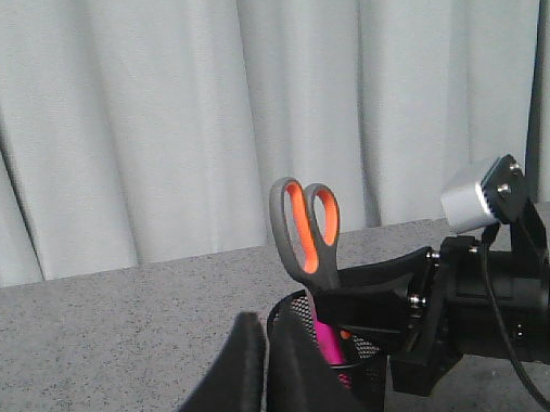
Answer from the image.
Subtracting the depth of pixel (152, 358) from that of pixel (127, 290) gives 98 mm.
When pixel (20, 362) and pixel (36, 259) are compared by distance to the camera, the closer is pixel (20, 362).
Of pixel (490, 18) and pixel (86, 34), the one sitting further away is pixel (490, 18).
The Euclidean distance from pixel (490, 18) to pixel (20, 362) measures 640 mm.
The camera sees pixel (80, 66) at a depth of 531 mm.
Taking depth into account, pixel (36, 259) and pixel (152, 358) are 207 mm apart.
